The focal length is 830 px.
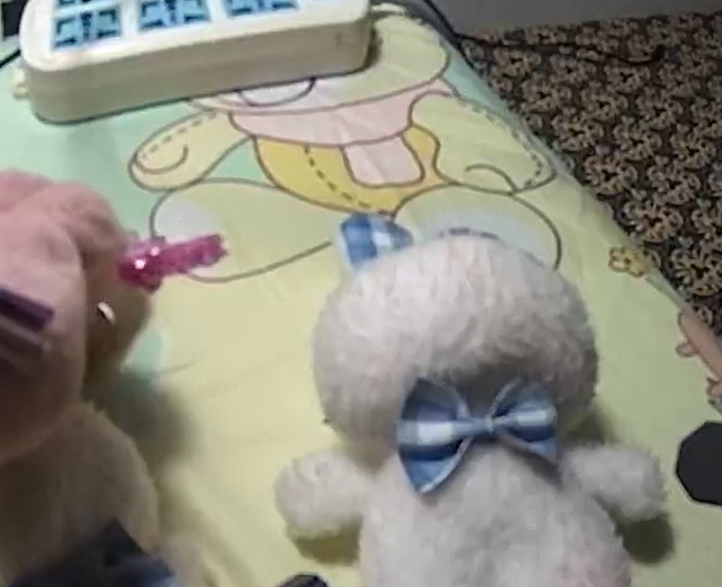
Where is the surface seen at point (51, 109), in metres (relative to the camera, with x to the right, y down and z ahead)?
(-0.147, -0.085, 0.357)

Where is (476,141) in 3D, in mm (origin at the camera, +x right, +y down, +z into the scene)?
(50, -69, 366)

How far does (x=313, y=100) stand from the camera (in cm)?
38.0

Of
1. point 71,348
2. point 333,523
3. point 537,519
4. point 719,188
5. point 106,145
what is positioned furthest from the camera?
point 719,188

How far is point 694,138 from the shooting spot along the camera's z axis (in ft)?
2.007

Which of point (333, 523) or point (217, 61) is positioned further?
point (217, 61)

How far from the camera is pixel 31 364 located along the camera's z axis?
0.142 meters

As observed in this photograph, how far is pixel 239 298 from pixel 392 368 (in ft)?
0.353

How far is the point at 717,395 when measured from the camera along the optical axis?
10.81 inches

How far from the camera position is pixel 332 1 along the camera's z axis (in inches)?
14.89

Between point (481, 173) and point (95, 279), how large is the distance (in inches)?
7.60

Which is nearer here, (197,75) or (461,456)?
(461,456)

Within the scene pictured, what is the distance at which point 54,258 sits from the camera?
0.568ft

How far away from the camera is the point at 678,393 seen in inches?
10.83

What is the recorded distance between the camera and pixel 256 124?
0.365 m

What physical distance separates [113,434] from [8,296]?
70 mm

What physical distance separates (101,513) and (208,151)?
0.201 meters

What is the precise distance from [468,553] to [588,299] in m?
0.139

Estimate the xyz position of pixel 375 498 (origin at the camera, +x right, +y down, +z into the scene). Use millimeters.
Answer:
(3, 53, 212)

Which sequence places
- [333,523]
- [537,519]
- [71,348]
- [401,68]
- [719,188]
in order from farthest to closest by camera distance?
[719,188] → [401,68] → [333,523] → [537,519] → [71,348]

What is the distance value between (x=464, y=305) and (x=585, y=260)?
0.133 m

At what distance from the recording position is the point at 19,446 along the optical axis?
0.487 ft

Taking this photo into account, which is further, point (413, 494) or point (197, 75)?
point (197, 75)
